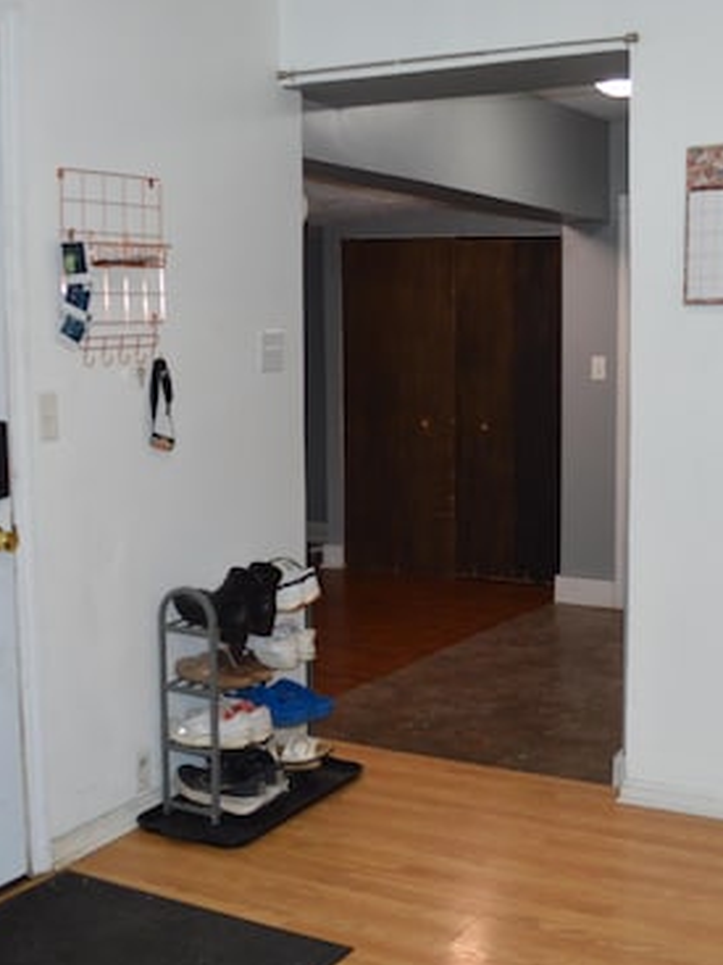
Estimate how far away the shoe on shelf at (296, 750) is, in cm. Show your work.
Opposite edges: (270, 747), (330, 747)
Actual size ≈ 17.8 cm
Apparent size = 330 − 270 = 60 px
Focal length ≈ 1340 px
Distance from the camera = focal length × actual size ÷ apparent size = 1340 × 17.8 ÷ 60 = 397.5 cm
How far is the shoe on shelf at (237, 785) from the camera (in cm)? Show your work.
Opposite edges: (179, 797), (284, 770)
Actual size ≈ 30.4 cm
Apparent size = √((284 − 179)² + (797 − 770)²) = 108 px
Distance from the camera = focal length × actual size ÷ apparent size = 1340 × 30.4 ÷ 108 = 377.2 cm
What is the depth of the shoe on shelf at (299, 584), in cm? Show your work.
Opposite edges: (290, 557), (290, 612)
Actual size ≈ 16.4 cm
Apparent size = 612 − 557 = 55 px
Distance from the camera = focal length × actual size ÷ apparent size = 1340 × 16.4 ÷ 55 = 399.6 cm
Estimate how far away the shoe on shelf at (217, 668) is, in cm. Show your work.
Opposite edges: (176, 660), (271, 680)
Actual size ≈ 27.3 cm
Apparent size = √((271 − 176)² + (680 − 660)²) = 97 px
Distance from the camera = focal length × actual size ÷ apparent size = 1340 × 27.3 ÷ 97 = 377.1 cm
